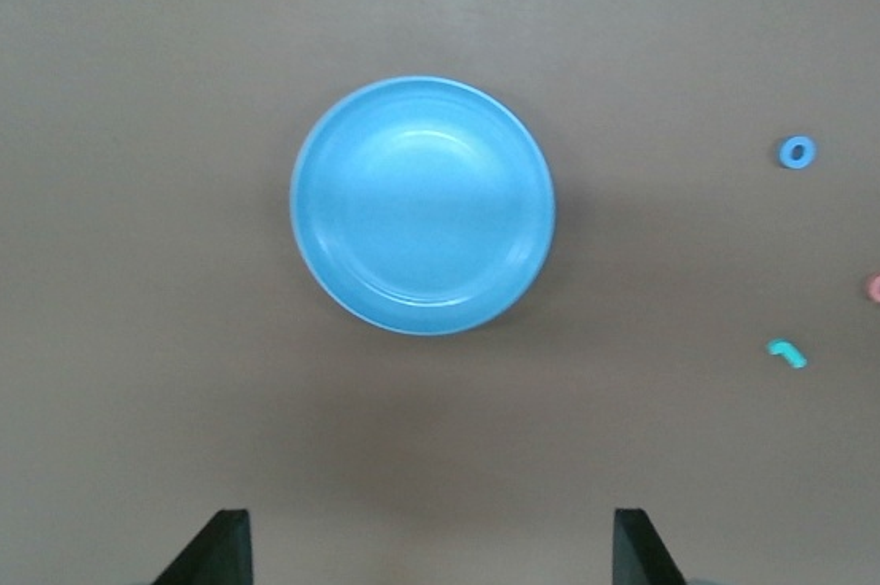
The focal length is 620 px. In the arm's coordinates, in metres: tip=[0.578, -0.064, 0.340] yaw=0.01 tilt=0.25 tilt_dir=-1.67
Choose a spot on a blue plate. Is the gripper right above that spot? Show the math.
Blue plate: at (424, 210)
Going straight down, the gripper lands at: (470, 223)
Error right in the picture ≈ -0.037 m
Error up in the picture ≈ 0.010 m
Picture right, in the arm's axes = (cos(yaw), sin(yaw)) = (cos(0.01), sin(0.01)) = (1.000, 0.010)
Picture up, in the arm's axes = (-sin(yaw), cos(yaw)) = (-0.010, 1.000)
Move = error right × picture right + error up × picture up = -0.037 × (1.000, 0.010) + 0.010 × (-0.010, 1.000) = (-0.037, 0.010) m
Target = tip + move = (0.578, -0.064) + (-0.037, 0.010) = (0.541, -0.054) m
Distance to move = √((-0.037)² + 0.010²) = 0.038 m
Lined up (within 0.02 m)? 0.038 ≥ 0.02, so no
